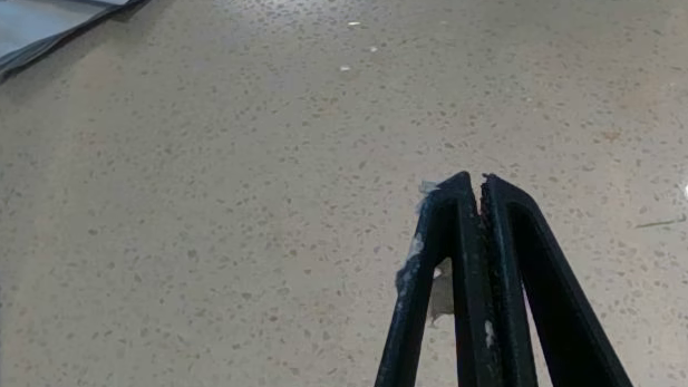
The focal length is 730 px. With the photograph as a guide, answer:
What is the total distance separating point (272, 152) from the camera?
38.2 cm

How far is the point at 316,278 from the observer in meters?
0.33

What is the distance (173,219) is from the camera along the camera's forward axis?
1.184 feet

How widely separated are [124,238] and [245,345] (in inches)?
3.49

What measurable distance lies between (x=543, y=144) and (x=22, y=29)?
31.2 centimetres

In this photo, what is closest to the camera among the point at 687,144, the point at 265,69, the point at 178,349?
the point at 178,349

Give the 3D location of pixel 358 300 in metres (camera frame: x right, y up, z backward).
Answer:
(0.007, -0.048, -0.321)

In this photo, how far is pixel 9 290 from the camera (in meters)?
0.34

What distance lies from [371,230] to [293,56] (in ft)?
0.45

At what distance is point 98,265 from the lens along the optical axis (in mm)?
349

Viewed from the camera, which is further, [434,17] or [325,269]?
[434,17]

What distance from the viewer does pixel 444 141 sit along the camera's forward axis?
0.38 m

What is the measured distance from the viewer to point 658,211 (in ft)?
1.10

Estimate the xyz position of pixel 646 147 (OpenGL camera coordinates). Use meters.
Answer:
(0.156, 0.024, -0.361)

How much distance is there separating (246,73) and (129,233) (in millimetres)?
120

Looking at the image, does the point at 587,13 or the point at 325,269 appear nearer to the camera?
the point at 325,269

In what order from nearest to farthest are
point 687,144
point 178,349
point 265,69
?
point 178,349
point 687,144
point 265,69

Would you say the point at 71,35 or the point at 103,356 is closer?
the point at 103,356

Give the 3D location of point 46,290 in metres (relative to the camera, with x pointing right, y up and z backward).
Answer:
(-0.136, -0.045, -0.343)

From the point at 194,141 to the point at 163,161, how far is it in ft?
0.06

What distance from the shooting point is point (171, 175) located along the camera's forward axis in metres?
0.38

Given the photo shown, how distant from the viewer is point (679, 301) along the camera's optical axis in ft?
0.99

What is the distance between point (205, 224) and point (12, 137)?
13.1 centimetres
